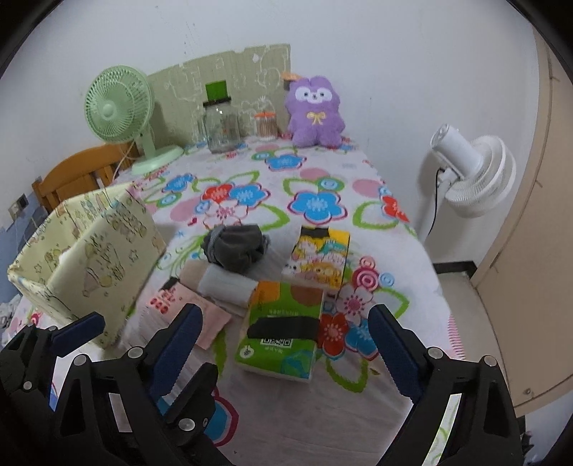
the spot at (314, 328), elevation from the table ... 2.4 cm
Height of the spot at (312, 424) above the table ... 0.0 cm
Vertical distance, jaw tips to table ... 5.3 cm
